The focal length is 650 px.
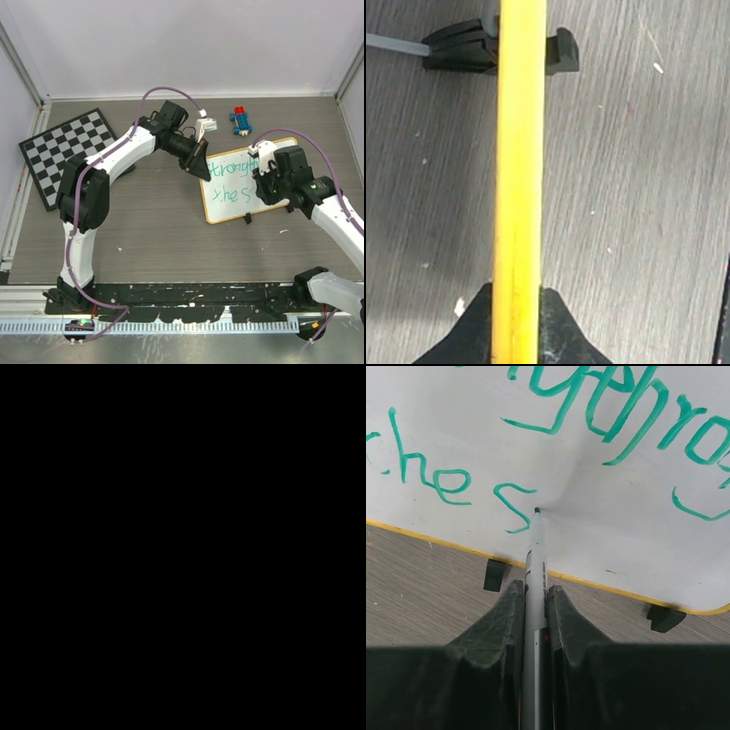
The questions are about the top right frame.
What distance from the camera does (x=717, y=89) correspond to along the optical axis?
0.416 metres

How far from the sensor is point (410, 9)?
0.278m

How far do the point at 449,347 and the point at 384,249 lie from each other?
0.171 meters

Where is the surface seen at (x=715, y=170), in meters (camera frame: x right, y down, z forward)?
(0.105, -0.007, 0.412)

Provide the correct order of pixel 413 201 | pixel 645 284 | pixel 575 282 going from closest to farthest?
pixel 413 201, pixel 575 282, pixel 645 284

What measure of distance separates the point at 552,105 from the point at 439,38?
70 mm

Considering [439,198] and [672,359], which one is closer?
[439,198]

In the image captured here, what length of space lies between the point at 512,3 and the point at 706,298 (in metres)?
0.345

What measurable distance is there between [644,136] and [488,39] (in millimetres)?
121

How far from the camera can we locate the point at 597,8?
0.351 m

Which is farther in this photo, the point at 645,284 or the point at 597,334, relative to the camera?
the point at 645,284

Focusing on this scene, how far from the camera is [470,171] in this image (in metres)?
0.293

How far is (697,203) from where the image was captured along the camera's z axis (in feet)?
1.312

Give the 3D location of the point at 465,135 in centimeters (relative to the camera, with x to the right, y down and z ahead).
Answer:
(-3.7, -2.1, 29.3)

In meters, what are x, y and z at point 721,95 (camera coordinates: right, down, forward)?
(0.110, -0.055, 0.419)

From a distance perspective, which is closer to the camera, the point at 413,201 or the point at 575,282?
the point at 413,201

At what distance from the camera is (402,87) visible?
0.898 ft

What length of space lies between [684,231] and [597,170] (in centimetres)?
8.0

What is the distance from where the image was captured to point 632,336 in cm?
35.7

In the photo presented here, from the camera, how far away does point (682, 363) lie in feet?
1.261

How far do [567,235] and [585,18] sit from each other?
0.374 feet

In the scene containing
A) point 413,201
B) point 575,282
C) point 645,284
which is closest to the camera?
point 413,201

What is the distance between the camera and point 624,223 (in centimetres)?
35.6
